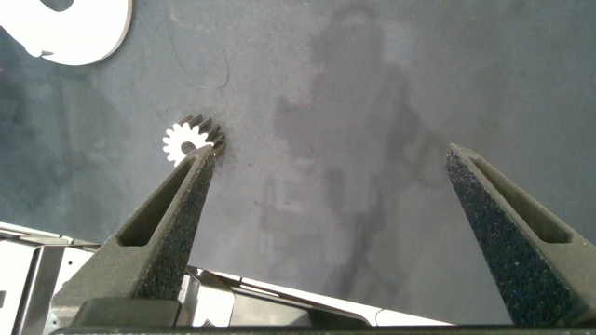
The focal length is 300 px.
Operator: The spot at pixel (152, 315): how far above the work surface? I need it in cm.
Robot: 23.8 cm.
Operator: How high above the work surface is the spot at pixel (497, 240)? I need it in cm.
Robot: 19.7 cm.
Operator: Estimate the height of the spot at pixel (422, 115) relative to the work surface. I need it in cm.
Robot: 0.0 cm.
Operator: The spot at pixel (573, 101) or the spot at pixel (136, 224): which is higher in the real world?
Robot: The spot at pixel (136, 224).
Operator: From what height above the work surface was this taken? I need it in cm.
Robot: 27.7 cm.
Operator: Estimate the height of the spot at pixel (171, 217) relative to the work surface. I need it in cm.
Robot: 21.0 cm.
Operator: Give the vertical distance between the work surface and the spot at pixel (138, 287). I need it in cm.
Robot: 23.3 cm.
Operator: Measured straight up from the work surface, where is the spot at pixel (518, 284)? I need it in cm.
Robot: 20.9 cm.
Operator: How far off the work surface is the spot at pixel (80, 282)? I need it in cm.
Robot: 23.3 cm.
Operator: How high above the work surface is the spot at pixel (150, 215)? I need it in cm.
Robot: 20.8 cm.
